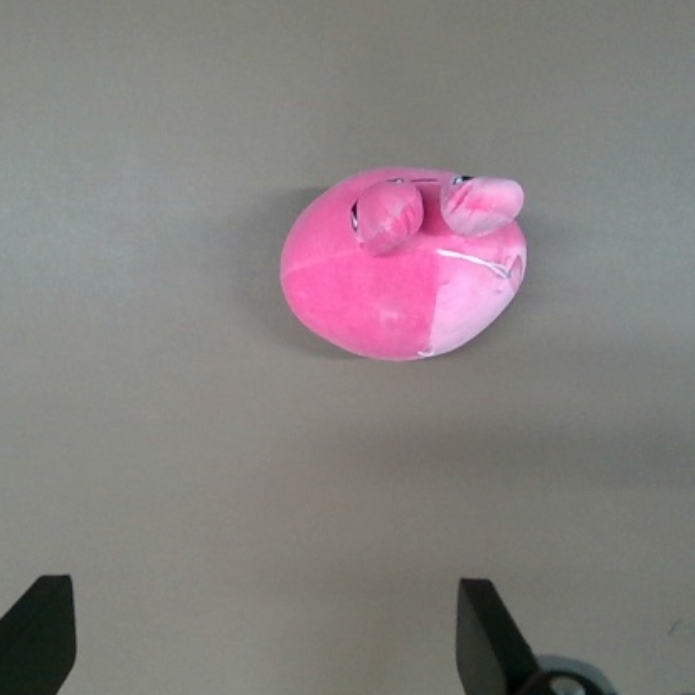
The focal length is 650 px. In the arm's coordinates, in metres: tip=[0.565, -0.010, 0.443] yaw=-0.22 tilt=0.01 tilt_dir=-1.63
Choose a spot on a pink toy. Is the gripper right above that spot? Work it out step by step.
Pink toy: pixel (404, 261)
Going straight down, the gripper lands at: (295, 390)
Offset right in the picture ~ 0.082 m
Offset up in the picture ~ 0.107 m
Picture right, in the arm's axes = (cos(yaw), sin(yaw)) = (cos(-0.22), sin(-0.22)) = (0.976, -0.218)
Picture up, in the arm's axes = (-sin(yaw), cos(yaw)) = (0.218, 0.976)
Move = offset right * picture right + offset up * picture up = 0.082 * (0.976, -0.218) + 0.107 * (0.218, 0.976) = (0.103, 0.087) m
Goal = tip + move = (0.565, -0.010) + (0.103, 0.087) = (0.668, 0.077) m
Length of the move = sqrt(0.103**2 + 0.087**2) = 0.135 m
Lined up (within 0.02 m)? 0.135 >= 0.02, so no
